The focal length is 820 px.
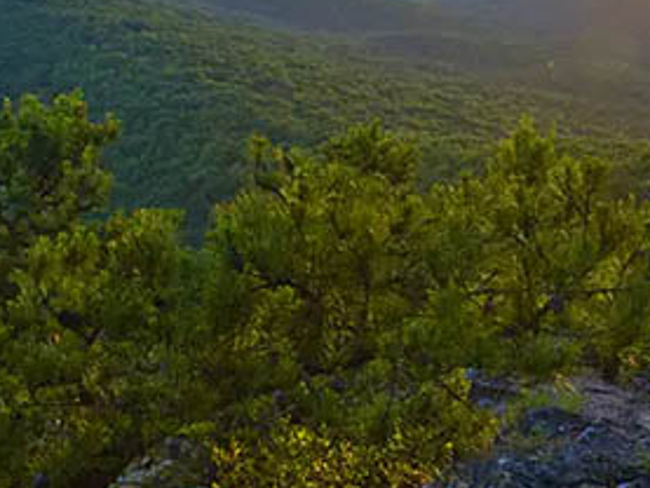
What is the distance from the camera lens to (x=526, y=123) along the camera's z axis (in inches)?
192

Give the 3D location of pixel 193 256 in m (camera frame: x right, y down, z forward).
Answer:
(-0.64, 0.06, 4.09)

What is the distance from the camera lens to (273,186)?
4.99m

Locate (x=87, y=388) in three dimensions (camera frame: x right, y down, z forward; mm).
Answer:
(-1200, 726, 4314)

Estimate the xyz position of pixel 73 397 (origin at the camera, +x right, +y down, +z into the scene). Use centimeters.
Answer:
(-131, 80, 445)

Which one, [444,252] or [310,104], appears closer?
[444,252]

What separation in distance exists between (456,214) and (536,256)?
434mm

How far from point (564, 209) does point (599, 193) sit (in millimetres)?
222

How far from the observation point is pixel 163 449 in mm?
4606

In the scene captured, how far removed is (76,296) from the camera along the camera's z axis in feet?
13.4

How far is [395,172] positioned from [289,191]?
1.93m

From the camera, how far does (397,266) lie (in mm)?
3905

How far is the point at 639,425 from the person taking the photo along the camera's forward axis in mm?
6648

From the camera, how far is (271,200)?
13.4ft

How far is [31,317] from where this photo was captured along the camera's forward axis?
16.2ft

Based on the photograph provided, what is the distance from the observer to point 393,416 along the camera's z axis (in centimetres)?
386

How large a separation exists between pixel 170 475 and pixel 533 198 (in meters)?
2.31

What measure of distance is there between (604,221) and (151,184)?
59.5 m

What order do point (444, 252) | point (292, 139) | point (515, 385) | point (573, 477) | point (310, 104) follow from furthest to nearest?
point (310, 104) > point (292, 139) > point (515, 385) > point (573, 477) > point (444, 252)

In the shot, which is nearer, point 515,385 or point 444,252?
point 444,252

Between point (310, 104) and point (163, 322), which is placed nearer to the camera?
point (163, 322)

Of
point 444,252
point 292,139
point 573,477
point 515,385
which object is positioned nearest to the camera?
point 444,252

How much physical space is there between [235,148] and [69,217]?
4887 cm
